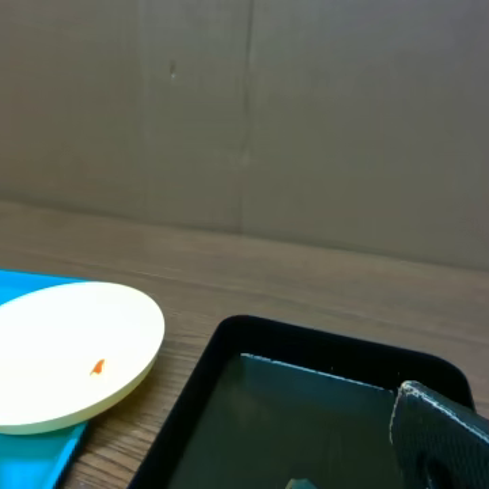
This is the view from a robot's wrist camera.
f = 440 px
Is the green plate located at (55,355) on the left or right of the gripper as seen in the photo? -> left
Along the approach axis only, how far from the fingertips to the green plate located at (55,355)? A rough figure will do. -> 23 cm
